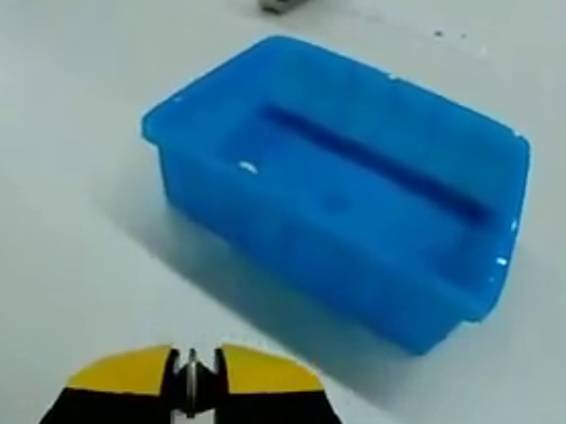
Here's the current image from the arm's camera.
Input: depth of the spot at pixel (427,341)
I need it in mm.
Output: 167
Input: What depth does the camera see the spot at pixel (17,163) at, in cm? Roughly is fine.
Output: 22
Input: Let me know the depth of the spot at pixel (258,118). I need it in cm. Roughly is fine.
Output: 27
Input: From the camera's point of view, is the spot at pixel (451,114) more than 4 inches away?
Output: Yes
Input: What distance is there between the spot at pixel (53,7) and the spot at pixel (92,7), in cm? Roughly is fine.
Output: 5
